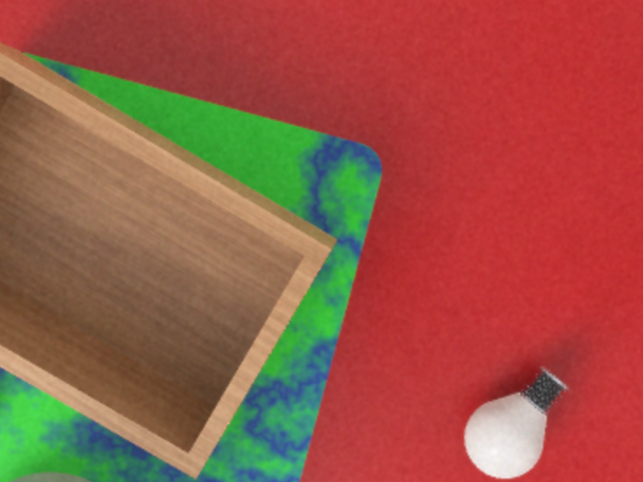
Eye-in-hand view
How far from the spot at (90, 156) is the bulb located at (512, 428)?
a. 197 millimeters
b. 90 millimeters
c. 41 millimeters
d. 19 millimeters
a

Can you estimate how far the bin located at (72, 246) is from the spot at (493, 195)?
a. 171 millimeters
b. 120 millimeters
a

Checking: how far is the bulb located at (512, 428) from my camera right now?
a. 1182 millimeters
b. 595 millimeters
c. 299 millimeters
d. 2349 millimeters
c

The bin located at (72, 246) is less than 190 millimeters from camera, true?
a. Yes
b. No
b

For this image, is the spot at (90, 156) less than 500 millimeters away from the camera?
a. No
b. Yes
b

Estimate the true distance between the spot at (617, 270) and the spot at (309, 330).
a. 31 millimeters
b. 261 millimeters
c. 128 millimeters
d. 63 millimeters
c

Along the viewing direction, how far away is the spot at (332, 46)?
a. 186 millimeters
b. 107 millimeters
c. 61 millimeters
d. 324 millimeters
d

